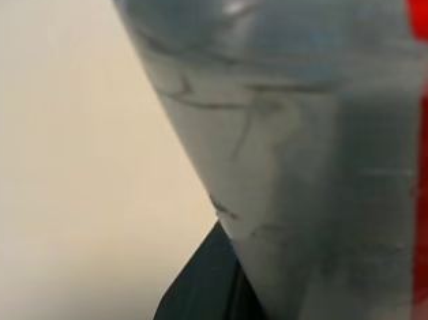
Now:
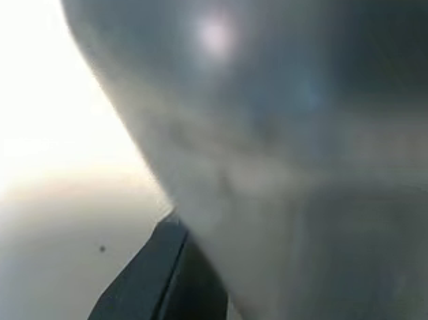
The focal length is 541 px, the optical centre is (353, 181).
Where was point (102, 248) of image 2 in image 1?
out of view
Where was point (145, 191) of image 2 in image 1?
out of view
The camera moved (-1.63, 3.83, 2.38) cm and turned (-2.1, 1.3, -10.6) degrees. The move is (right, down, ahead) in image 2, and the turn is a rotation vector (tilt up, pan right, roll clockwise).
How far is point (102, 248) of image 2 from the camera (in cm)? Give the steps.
Match in image 1: out of view, so can't triangulate
Depth by eye ≈ 13.6 cm
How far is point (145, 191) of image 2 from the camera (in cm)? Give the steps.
Match in image 1: out of view, so can't triangulate
Depth by eye ≈ 14.6 cm
